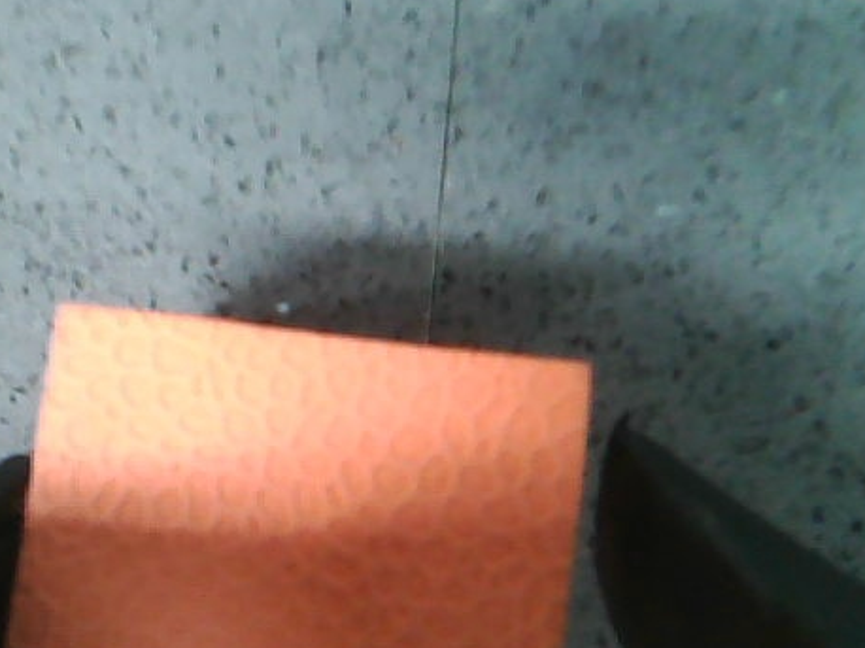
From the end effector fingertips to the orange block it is 2.0 centimeters.
